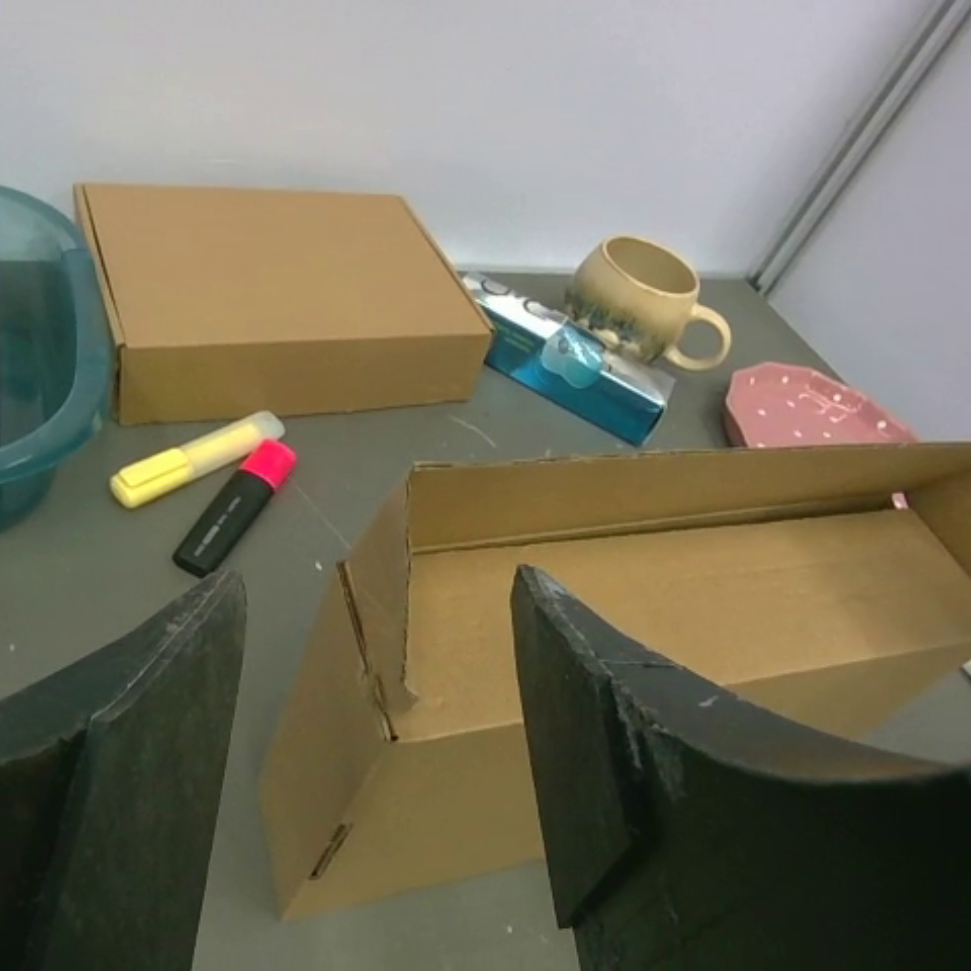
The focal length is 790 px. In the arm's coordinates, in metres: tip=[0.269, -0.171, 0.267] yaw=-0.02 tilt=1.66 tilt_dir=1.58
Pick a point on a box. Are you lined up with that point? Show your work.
Box: pixel (253, 298)
Spot straight below the gripper: (224, 956)
Offset right in the picture ~ -0.042 m (as if seen from straight overhead; perspective puts the point's pixel right of the landing spot)
Offset up in the picture ~ 0.362 m
Picture right, in the arm's axes = (cos(yaw), sin(yaw)) = (cos(-0.02), sin(-0.02)) = (1.000, -0.020)
Picture up, in the arm's axes = (-sin(yaw), cos(yaw)) = (0.020, 1.000)
Move = offset right * picture right + offset up * picture up = -0.042 * (1.000, -0.020) + 0.362 * (0.020, 1.000) = (-0.035, 0.363) m
Target = tip + move = (0.269, -0.171) + (-0.035, 0.363) = (0.234, 0.192) m
Length of the move = sqrt((-0.035)**2 + 0.363**2) = 0.365 m
Lined up (within 0.02 m)? 0.365 >= 0.02, so no
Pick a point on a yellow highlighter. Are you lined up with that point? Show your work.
Yellow highlighter: pixel (160, 474)
Spot straight below the gripper: (224, 956)
Offset right in the picture ~ -0.074 m
Offset up in the picture ~ 0.238 m
Picture right, in the arm's axes = (cos(yaw), sin(yaw)) = (cos(-0.02), sin(-0.02)) = (1.000, -0.020)
Picture up, in the arm's axes = (-sin(yaw), cos(yaw)) = (0.020, 1.000)
Move = offset right * picture right + offset up * picture up = -0.074 * (1.000, -0.020) + 0.238 * (0.020, 1.000) = (-0.069, 0.239) m
Target = tip + move = (0.269, -0.171) + (-0.069, 0.239) = (0.200, 0.068) m
Length of the move = sqrt((-0.069)**2 + 0.239**2) = 0.249 m
Lined up (within 0.02 m)? 0.249 >= 0.02, so no
